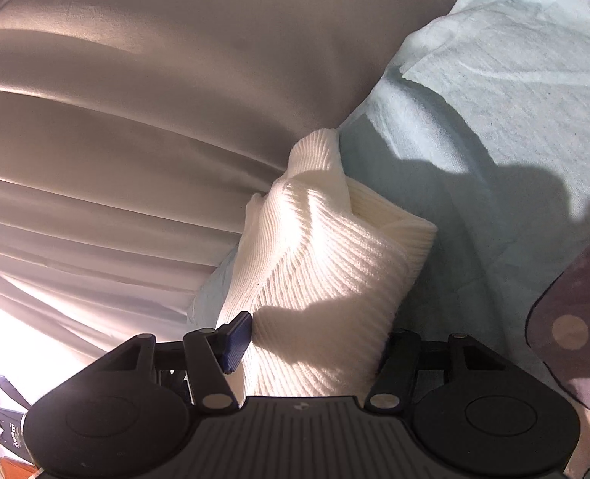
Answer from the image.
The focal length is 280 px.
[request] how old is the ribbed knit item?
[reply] Can't tell its age from a photo.
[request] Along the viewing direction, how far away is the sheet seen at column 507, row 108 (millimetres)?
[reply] 86 millimetres.
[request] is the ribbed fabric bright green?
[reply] No, it's cream.
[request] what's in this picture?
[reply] A cream ribbed knit garment or cloth bunched up on light blue fabric, with a greyish-beige curtain-like fabric beside it and a black gripper in the foreground.
